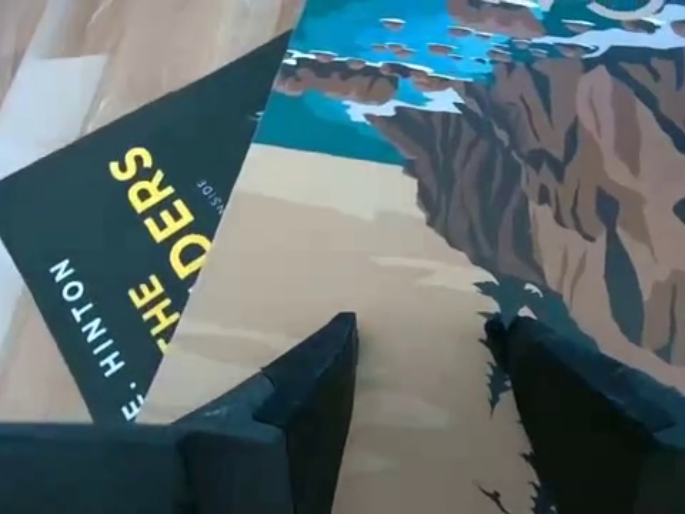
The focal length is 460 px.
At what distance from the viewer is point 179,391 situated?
12.2cm

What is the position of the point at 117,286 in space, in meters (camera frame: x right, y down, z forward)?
(-0.069, 0.009, 0.148)

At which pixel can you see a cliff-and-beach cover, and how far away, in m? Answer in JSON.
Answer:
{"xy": [564, 214], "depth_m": 0.127}

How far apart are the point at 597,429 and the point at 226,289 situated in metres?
0.099

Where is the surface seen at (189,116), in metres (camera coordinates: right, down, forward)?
(-0.056, -0.051, 0.174)

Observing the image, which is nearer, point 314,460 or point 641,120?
point 314,460

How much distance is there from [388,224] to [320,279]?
25 mm

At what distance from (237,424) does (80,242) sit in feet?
0.409

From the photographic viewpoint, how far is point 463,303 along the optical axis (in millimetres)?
120

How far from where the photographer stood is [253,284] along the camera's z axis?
5.14 inches

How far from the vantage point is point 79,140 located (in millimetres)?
179

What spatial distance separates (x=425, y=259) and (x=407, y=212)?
0.051ft

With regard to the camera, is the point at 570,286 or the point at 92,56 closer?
the point at 570,286

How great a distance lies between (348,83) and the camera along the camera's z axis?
155 mm

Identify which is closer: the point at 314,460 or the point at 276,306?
the point at 314,460

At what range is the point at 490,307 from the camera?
11.8cm

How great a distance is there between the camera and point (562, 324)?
0.374 feet

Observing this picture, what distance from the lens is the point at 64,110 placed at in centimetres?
20.4
